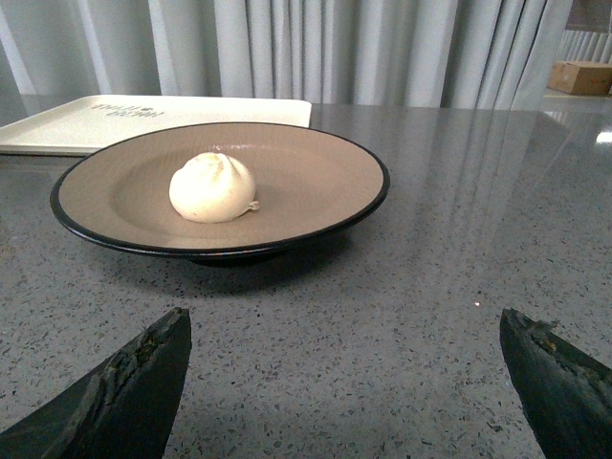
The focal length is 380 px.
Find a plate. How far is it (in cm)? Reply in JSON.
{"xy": [316, 176], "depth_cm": 30.8}
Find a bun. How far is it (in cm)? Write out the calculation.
Position in the image: (212, 188)
Edges: (169, 192), (254, 183)
Size in the image = √((254 − 169)² + (192 − 183)²) = 85 px
Actual size ≈ 5.5 cm
Depth = focal length × actual size / size in the image = 380 × 5.5 / 85 = 24.6 cm
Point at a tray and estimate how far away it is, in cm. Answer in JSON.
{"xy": [58, 128], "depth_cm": 52.1}
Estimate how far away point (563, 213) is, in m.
0.33
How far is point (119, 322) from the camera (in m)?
0.20
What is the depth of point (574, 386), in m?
0.07
